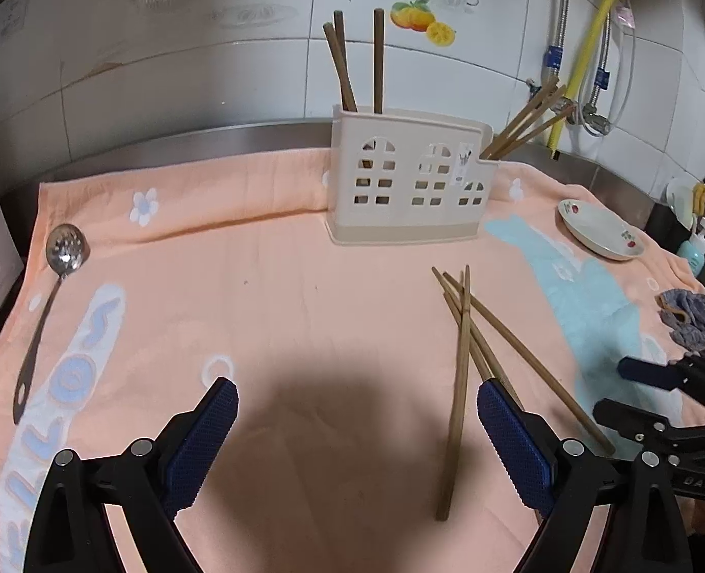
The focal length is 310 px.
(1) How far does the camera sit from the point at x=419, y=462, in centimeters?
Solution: 16.4
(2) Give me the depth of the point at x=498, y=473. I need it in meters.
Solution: 0.156
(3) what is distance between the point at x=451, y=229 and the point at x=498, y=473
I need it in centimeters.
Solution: 27.7
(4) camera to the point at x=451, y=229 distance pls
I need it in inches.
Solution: 14.1
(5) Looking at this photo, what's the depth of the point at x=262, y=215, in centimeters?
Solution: 36.3
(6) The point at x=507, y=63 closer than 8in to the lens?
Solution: No
